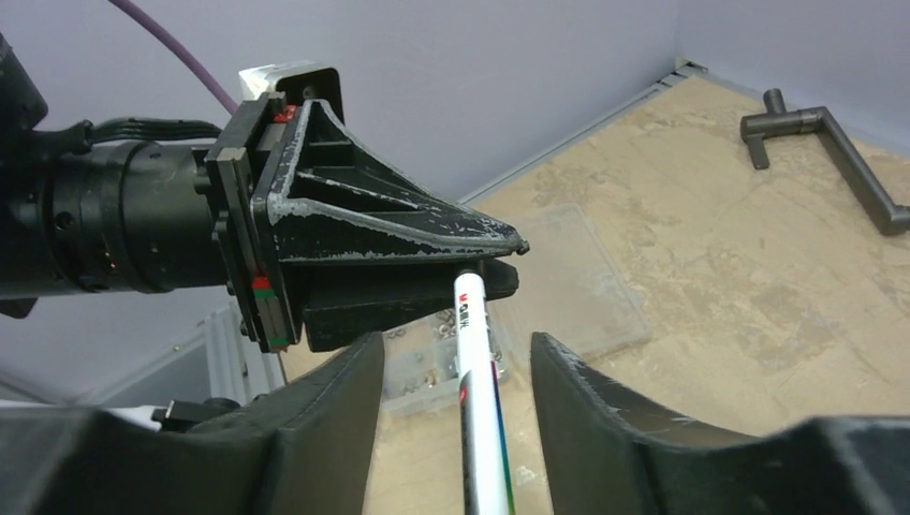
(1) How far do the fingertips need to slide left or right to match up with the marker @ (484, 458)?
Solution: 0.6cm right
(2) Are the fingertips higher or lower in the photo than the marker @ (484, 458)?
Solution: higher
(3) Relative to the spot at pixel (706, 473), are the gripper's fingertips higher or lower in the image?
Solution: higher
